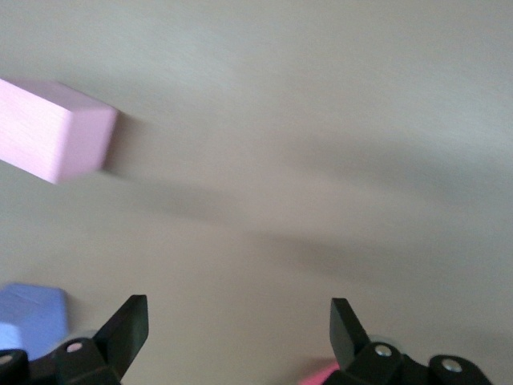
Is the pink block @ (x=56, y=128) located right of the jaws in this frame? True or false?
false
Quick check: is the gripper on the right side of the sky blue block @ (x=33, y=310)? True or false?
true
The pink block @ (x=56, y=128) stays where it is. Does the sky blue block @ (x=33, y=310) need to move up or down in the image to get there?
up
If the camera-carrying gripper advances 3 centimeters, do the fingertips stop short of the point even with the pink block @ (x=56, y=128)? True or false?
true
